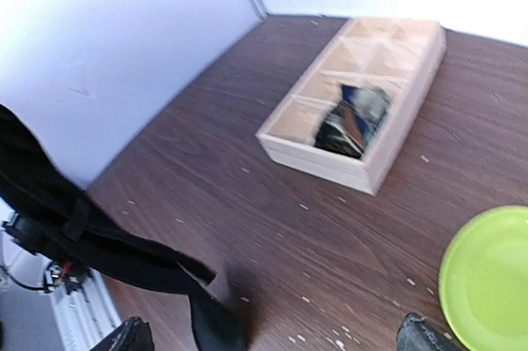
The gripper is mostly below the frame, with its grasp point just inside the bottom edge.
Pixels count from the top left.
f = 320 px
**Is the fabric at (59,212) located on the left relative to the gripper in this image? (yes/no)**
Yes

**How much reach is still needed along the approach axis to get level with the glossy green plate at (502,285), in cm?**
10.4 cm

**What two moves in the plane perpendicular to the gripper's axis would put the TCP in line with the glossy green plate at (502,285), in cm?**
Right 21.6 cm / down 10.7 cm

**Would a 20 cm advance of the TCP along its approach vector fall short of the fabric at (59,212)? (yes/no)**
No

